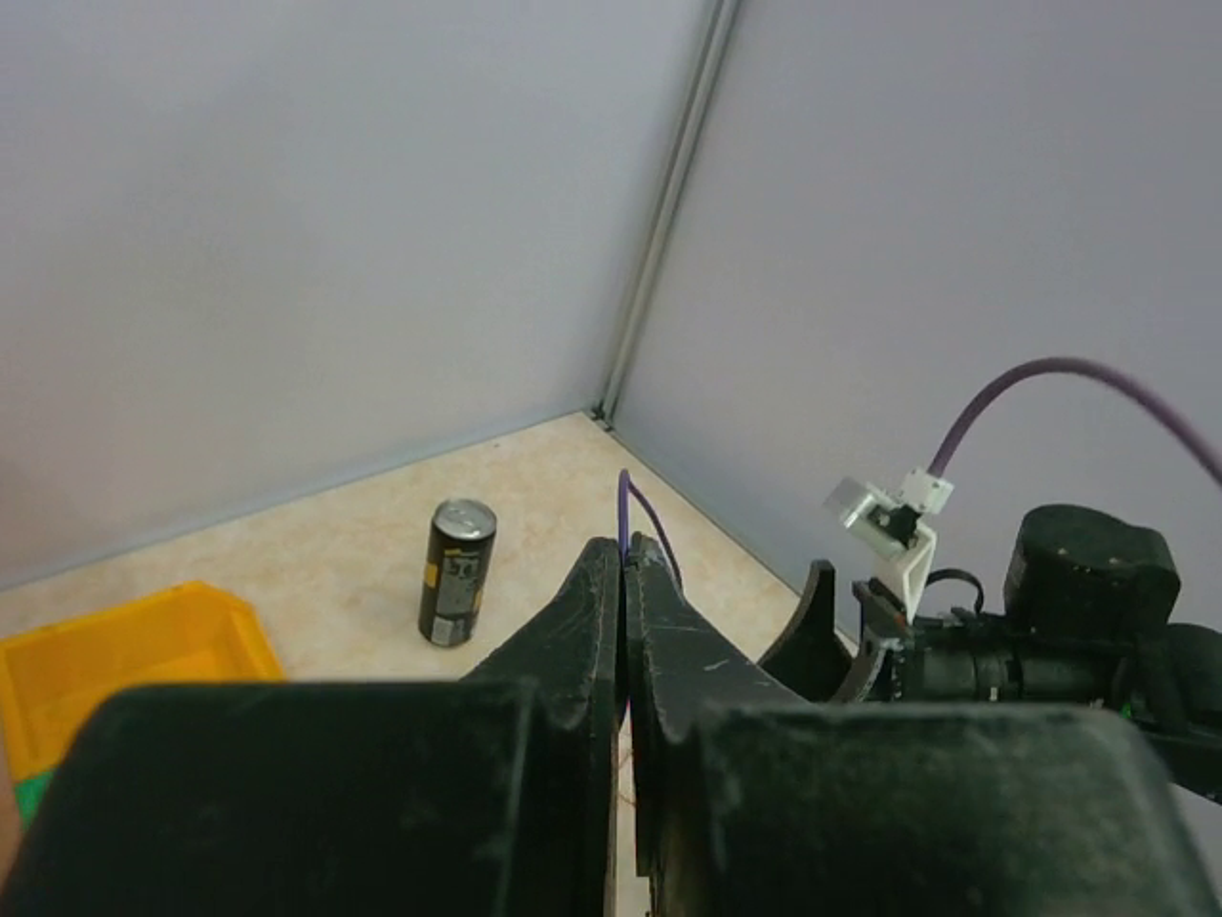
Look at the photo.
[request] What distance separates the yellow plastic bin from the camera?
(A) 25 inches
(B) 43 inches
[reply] (A)
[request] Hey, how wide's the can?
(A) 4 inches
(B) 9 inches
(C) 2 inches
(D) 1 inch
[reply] (C)
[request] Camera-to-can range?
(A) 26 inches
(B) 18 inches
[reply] (A)
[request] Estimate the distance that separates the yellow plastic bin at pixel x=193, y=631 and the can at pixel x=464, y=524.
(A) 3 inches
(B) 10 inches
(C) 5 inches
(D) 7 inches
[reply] (B)
